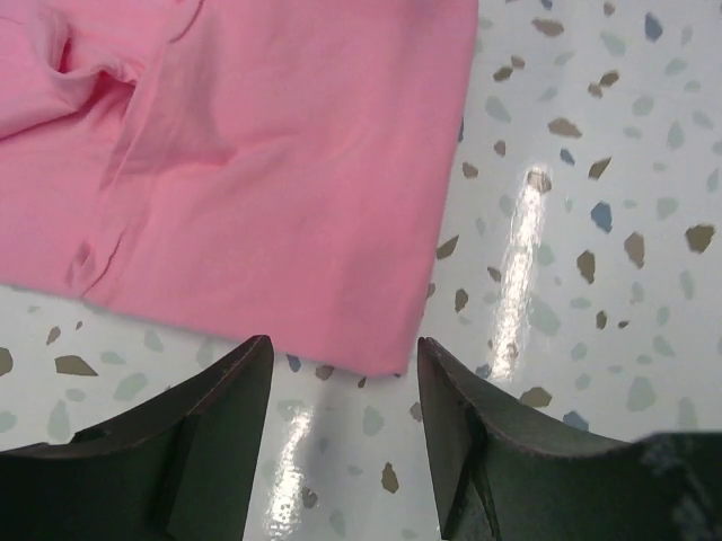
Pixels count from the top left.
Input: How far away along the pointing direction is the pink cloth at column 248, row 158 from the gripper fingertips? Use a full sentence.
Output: The gripper's remaining advance to be level with the pink cloth at column 248, row 158 is 15.4 cm.
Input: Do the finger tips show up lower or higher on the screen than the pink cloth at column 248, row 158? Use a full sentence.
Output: In the image, the finger tips appear lower than the pink cloth at column 248, row 158.
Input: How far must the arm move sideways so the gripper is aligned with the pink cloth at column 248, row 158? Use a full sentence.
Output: In the left-right direction, the pink cloth at column 248, row 158 is displaced from the claw by 6.5 cm to the left.
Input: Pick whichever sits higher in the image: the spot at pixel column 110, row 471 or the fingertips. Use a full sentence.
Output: The fingertips are higher in the image.
